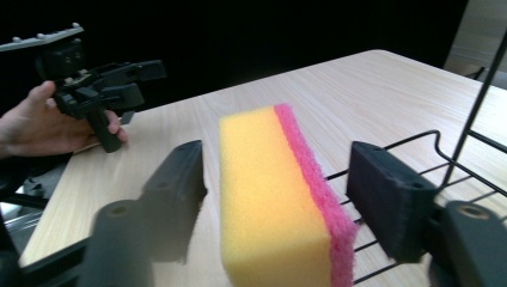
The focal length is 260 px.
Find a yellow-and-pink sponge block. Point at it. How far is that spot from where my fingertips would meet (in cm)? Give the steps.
Where the fingertips would meet: at (273, 158), depth ≈ 11.2 cm
Yellow-and-pink sponge block: at (275, 202), depth ≈ 6.6 cm
Forward = object depth − fingertip depth = 6.6 − 11.2 = -4.6 cm
Right of the fingertips ≈ -0.3 cm
Down from the fingertips ≈ 0.9 cm
Straight-line distance = √(forward² + right² + down²) = √((-4.6)² + (-0.3)² + 0.9²) = 4.7 cm
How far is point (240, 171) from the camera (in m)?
0.079
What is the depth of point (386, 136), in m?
0.303
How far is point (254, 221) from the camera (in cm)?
6.3
